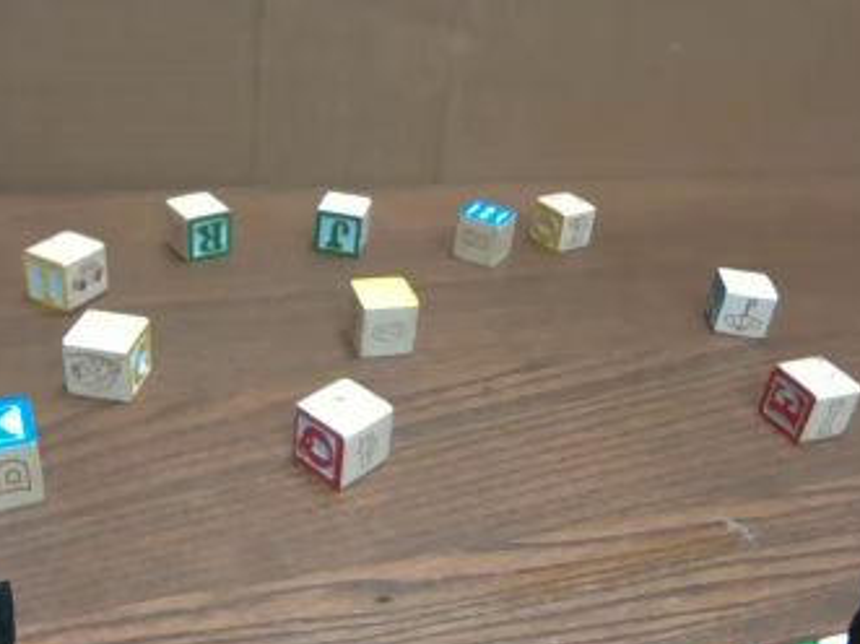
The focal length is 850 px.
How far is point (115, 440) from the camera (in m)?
0.369
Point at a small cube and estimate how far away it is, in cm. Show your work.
Pixel: (346, 419)
Edges: (301, 400), (382, 461)
Span in pixels = sqrt((382 - 301)^2 + (461 - 400)^2) = 101 px
True span ≈ 4.4 cm
Distance from the camera = focal length * true span / span in pixels = 850 * 4.4 / 101 = 37.0 cm
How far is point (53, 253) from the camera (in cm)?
44.4
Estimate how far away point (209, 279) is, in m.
0.499
